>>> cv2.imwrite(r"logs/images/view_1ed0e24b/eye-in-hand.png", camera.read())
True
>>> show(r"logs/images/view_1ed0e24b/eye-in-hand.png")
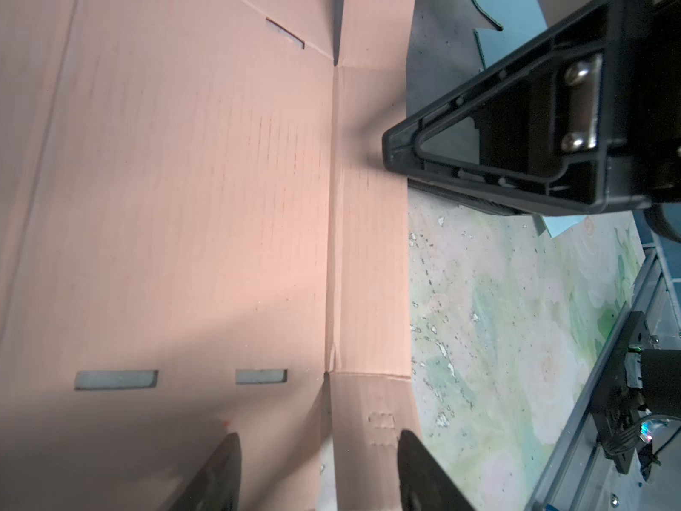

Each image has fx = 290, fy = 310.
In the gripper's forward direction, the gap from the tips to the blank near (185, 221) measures 38 mm.
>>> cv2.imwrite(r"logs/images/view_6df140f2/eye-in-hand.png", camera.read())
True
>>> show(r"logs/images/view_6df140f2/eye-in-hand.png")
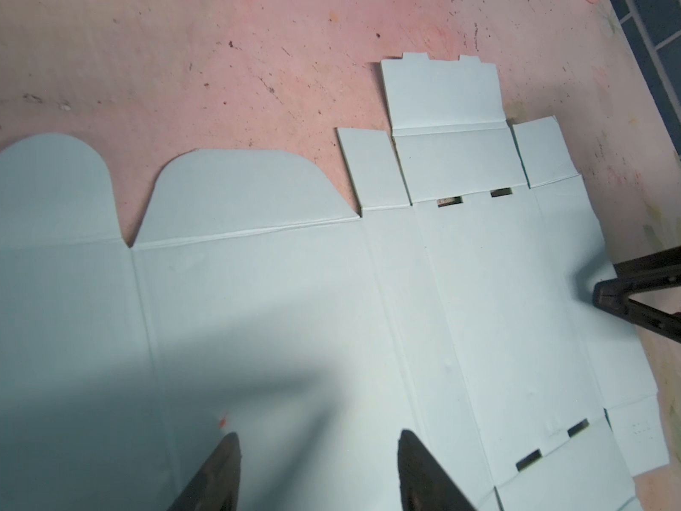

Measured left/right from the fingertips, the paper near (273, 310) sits 17 mm to the left.
